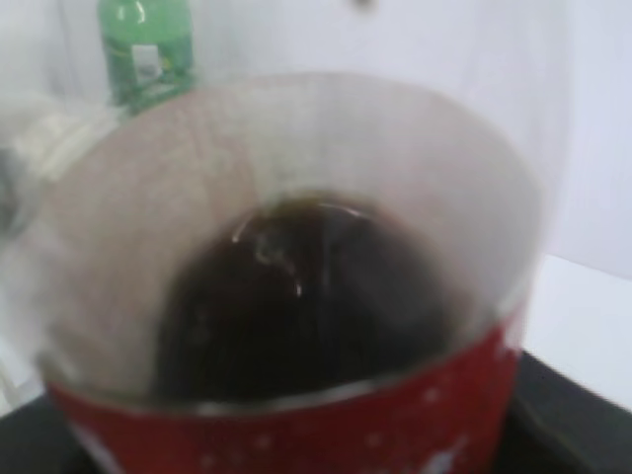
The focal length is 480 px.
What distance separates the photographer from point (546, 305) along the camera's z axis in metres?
0.35

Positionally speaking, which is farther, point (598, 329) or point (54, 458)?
point (598, 329)

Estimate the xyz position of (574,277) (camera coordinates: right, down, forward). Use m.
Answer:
(0.196, 0.045, 0.374)

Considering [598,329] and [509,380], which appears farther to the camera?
[598,329]

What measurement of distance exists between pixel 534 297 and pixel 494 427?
320mm

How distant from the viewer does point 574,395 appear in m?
0.07

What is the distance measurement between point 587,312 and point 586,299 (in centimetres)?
1.2

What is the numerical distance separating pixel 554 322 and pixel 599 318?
0.04m

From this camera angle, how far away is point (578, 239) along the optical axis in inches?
15.29

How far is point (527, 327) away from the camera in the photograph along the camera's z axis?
33.5 cm

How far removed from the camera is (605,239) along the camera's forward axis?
0.38m

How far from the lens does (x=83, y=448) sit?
6.0 cm

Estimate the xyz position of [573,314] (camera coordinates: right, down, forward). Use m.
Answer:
(0.181, 0.068, 0.346)

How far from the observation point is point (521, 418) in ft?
0.21

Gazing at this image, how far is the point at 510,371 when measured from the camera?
0.08 meters

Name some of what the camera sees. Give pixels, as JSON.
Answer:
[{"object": "cola", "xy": [296, 296]}]
